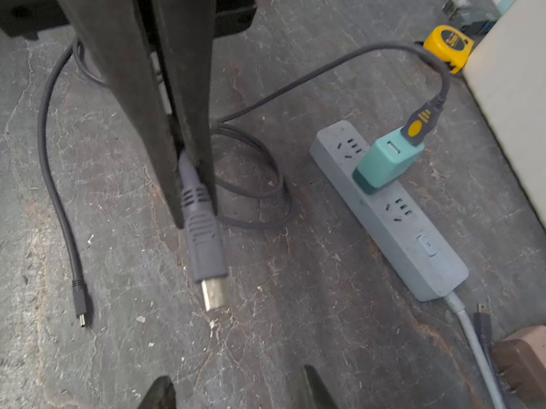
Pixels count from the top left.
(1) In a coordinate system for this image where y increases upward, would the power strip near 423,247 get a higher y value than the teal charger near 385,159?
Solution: No.
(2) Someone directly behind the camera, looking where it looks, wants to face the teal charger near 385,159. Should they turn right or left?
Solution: Right.
